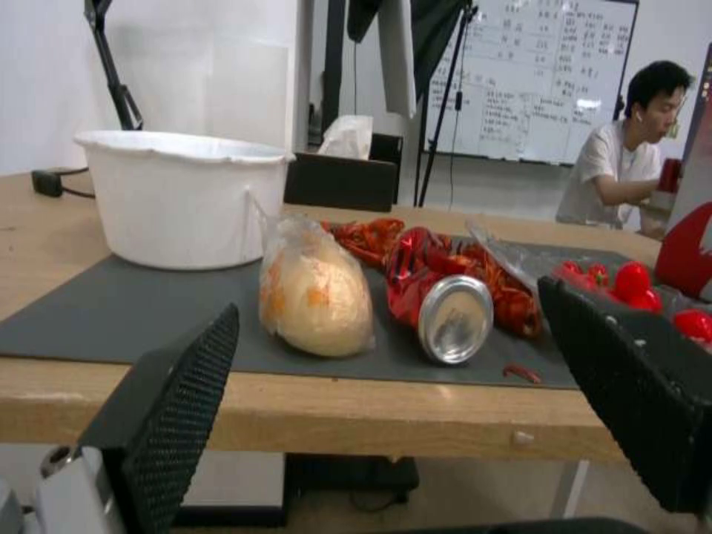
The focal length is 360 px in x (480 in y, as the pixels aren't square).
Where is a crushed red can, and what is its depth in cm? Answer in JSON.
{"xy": [446, 312], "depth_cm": 24.2}
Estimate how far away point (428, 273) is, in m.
0.315
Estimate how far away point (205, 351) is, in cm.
9.7
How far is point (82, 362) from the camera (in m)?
0.219
